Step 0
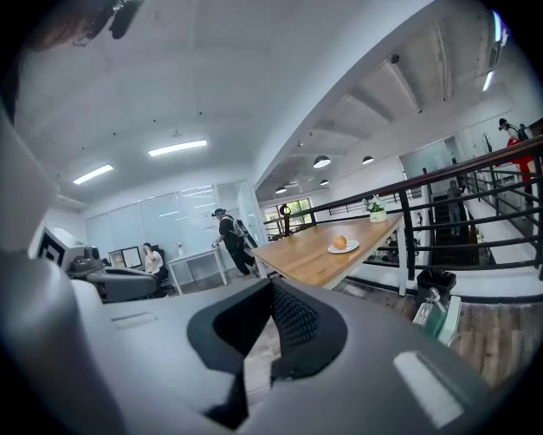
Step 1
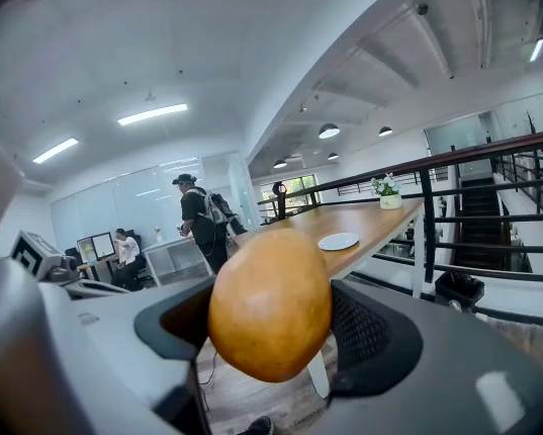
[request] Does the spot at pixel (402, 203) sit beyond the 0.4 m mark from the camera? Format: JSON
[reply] {"estimate": true}
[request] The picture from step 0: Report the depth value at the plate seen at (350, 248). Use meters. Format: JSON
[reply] {"estimate_m": 0.51}
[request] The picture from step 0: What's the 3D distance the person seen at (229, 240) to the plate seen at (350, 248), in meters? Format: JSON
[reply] {"estimate_m": 2.32}
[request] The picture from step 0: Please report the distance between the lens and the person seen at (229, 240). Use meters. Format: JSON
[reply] {"estimate_m": 2.48}
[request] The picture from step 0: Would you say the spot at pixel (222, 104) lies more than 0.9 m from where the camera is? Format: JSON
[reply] {"estimate": true}
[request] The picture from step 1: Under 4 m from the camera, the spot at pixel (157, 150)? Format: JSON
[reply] {"estimate": true}
